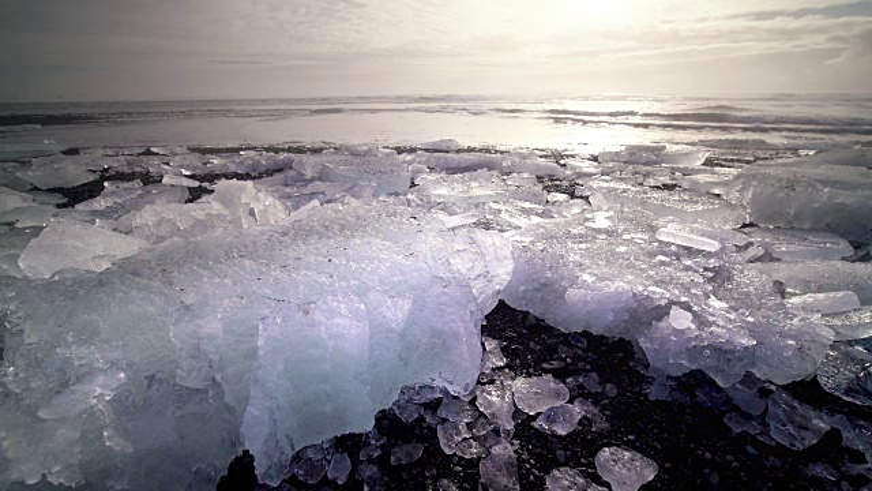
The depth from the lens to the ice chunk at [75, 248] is 78 in.
